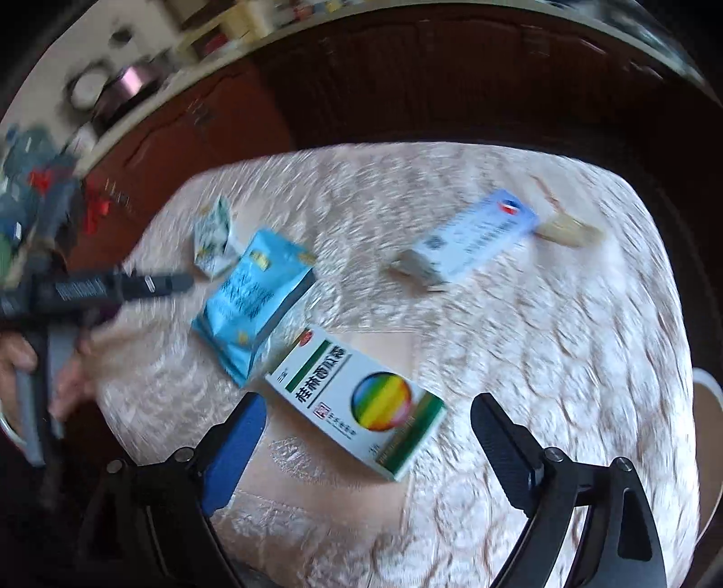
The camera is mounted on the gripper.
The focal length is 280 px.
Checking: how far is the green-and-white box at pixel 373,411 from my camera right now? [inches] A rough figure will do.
Roughly 6 inches.

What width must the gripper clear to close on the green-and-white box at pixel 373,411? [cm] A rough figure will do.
That'd be about 5 centimetres.

